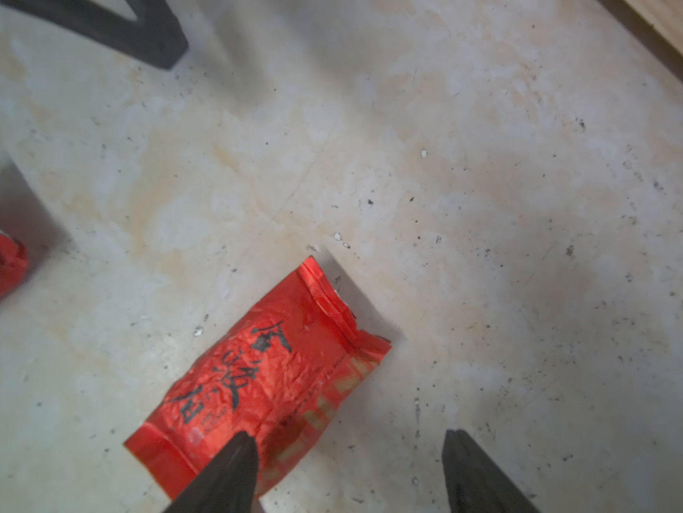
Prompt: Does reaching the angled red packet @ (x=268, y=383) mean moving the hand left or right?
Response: left

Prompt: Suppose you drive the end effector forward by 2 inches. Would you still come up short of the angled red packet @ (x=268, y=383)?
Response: no

